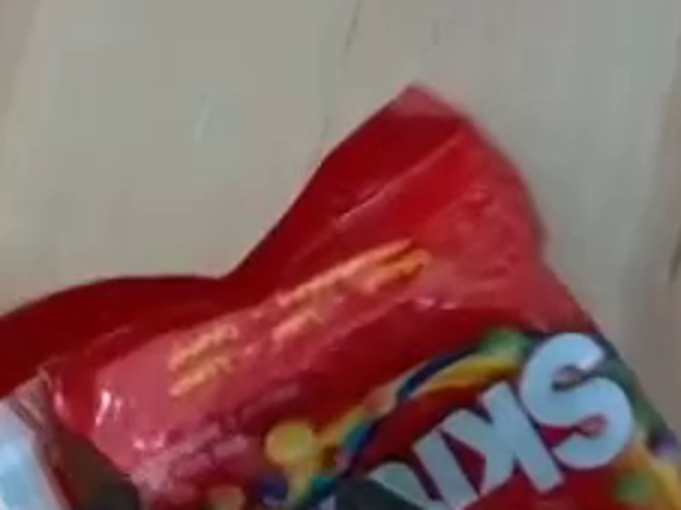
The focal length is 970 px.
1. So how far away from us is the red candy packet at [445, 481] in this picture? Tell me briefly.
Looks like 110 millimeters.
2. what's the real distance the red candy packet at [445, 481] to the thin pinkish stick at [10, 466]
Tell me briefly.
Close to 52 millimeters.
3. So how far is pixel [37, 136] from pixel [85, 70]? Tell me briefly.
Somewhere around 12 millimeters.
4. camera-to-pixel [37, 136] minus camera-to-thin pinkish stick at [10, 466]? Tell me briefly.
Pixel [37, 136] is 23 millimeters farther back.
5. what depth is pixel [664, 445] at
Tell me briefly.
About 113 millimeters.
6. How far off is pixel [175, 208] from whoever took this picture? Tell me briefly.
About 134 millimeters.
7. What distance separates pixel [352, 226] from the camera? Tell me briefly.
It's roughly 119 millimeters from the lens.
